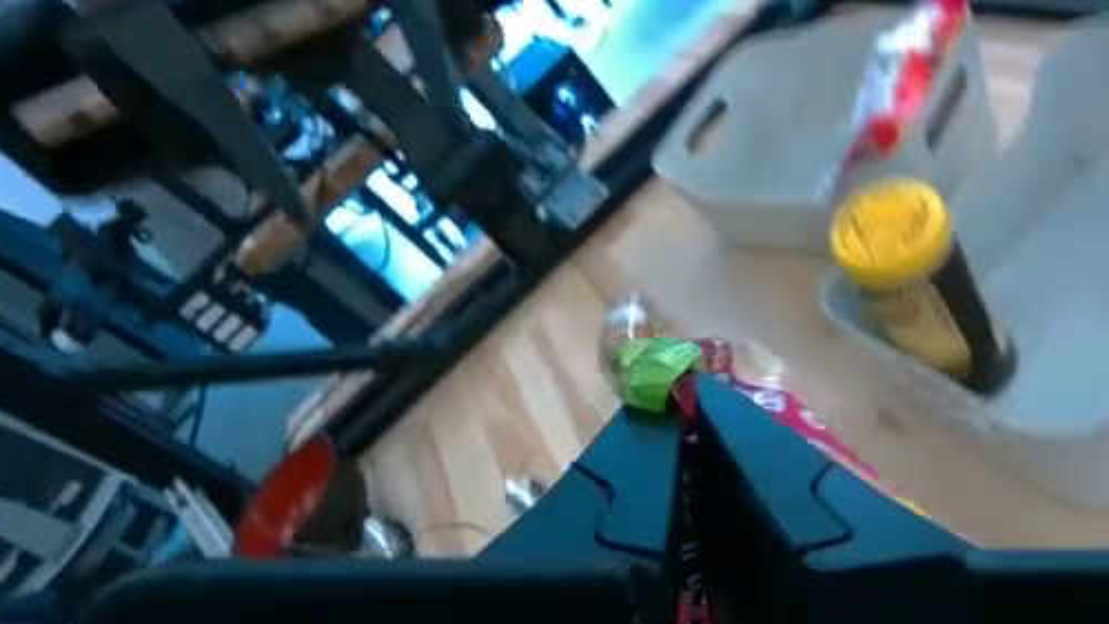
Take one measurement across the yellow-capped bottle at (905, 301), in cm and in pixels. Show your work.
Real size ~ 4.2 cm
Edges: (872, 318), (967, 270)
Apparent size = sqrt((967 - 872)**2 + (318 - 270)**2) = 106 px
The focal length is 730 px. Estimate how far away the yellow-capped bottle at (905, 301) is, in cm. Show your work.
Distance = focal length * real size / apparent size = 730 * 4.2 / 106 = 28.9 cm
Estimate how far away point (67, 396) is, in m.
0.564
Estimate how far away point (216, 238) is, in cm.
170.9
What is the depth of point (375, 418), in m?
0.679
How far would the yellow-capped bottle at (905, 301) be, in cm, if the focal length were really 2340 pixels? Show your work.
Distance = focal length * real size / apparent size = 2340 * 4.2 / 106 = 92.7 cm
